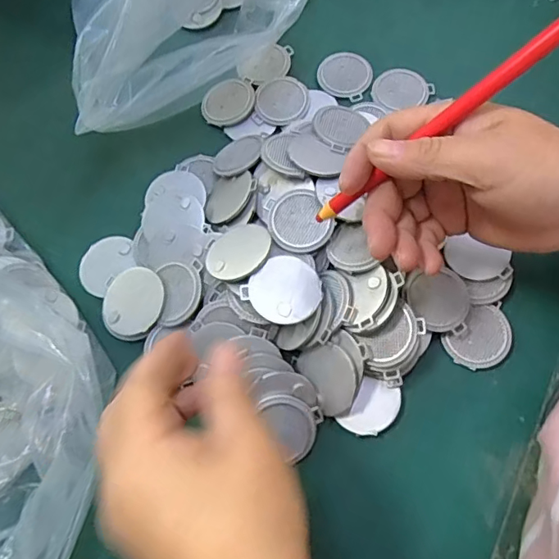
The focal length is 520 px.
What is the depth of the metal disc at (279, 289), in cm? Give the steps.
Endpoints: (245, 289), (322, 290)
Real size ≈ 4.3 cm
Apparent size = √((322 − 245)² + (290 − 289)²) = 77 px
Distance from the camera = focal length × real size / apparent size = 520 × 4.3 / 77 = 29.0 cm
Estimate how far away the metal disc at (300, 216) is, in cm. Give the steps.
Endpoints: (282, 194), (315, 253)
Real size ≈ 4.1 cm
Apparent size = √((315 − 282)² + (253 − 194)²) = 68 px
Distance from the camera = focal length × real size / apparent size = 520 × 4.1 / 68 = 31.4 cm
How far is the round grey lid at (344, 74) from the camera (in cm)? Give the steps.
Endpoints: (316, 77), (373, 77)
Real size ≈ 4.2 cm
Apparent size = 373 − 316 = 57 px
Distance from the camera = focal length × real size / apparent size = 520 × 4.2 / 57 = 38.3 cm
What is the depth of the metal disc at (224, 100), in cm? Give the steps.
Endpoints: (201, 103), (254, 103)
Real size ≈ 3.9 cm
Apparent size = 254 − 201 = 53 px
Distance from the camera = focal length × real size / apparent size = 520 × 3.9 / 53 = 38.3 cm
